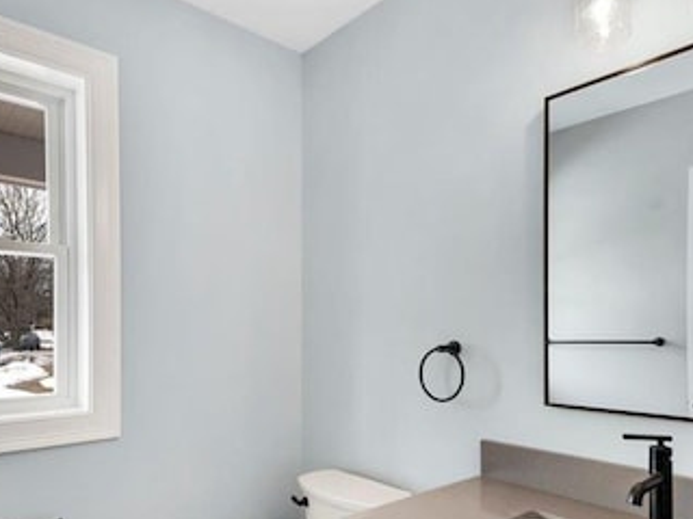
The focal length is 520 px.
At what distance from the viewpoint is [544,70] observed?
151 centimetres

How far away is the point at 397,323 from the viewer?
177 cm

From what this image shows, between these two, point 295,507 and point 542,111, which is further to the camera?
point 295,507

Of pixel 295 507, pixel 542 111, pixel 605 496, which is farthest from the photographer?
pixel 295 507

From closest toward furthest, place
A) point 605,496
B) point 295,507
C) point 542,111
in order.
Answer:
point 605,496, point 542,111, point 295,507

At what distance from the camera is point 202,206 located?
1.90 metres

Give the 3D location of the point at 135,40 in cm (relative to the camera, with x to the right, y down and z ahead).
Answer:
(-70, -70, 181)

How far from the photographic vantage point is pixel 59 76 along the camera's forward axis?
1.65 meters

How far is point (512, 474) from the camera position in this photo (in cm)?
139

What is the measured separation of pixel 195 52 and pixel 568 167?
1.33m

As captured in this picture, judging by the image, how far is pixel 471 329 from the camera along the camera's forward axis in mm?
1570

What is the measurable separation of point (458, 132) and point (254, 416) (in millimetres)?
1222

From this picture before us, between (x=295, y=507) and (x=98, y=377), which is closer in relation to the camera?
(x=98, y=377)

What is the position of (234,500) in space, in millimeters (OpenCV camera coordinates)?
(-423, 911, 1816)

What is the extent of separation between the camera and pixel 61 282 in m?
1.61

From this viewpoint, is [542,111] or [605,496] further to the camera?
[542,111]

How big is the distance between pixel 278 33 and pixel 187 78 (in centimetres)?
44

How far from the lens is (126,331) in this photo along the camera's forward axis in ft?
5.40

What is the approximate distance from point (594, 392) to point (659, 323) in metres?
0.22

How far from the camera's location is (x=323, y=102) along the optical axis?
218 centimetres

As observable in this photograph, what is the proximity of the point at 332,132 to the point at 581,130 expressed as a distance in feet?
3.18

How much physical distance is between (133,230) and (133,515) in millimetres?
938

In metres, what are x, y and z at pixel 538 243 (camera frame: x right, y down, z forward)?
(0.50, -0.03, 1.46)
